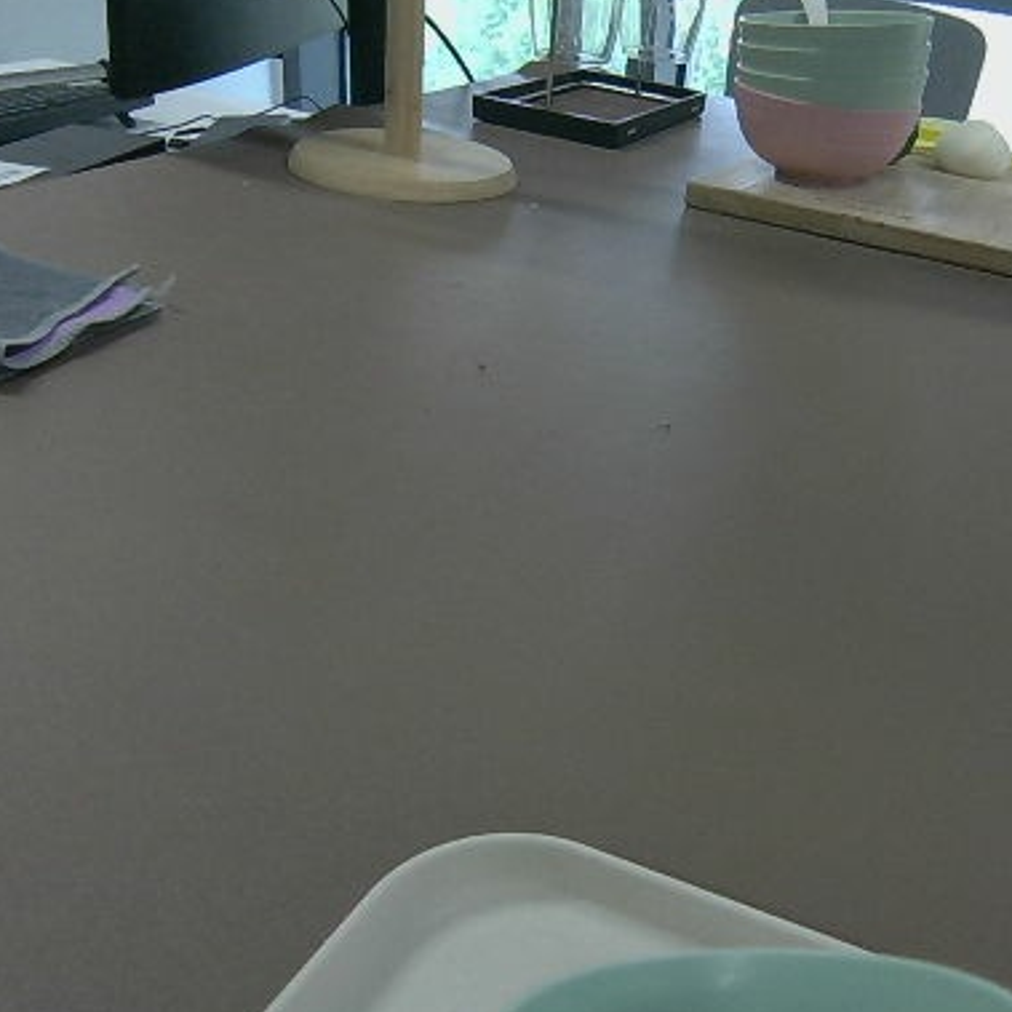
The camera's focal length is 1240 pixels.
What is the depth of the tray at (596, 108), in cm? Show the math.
Real size ≈ 14.8 cm
Edge pixels: (494, 88), (672, 122)
Size in the image = √((672 - 494)² + (122 - 88)²) = 181 px
Depth = focal length × real size / size in the image = 1240 × 14.8 / 181 = 101.4 cm
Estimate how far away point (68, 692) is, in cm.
32.1
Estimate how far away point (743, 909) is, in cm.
26.4
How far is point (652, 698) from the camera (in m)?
0.347
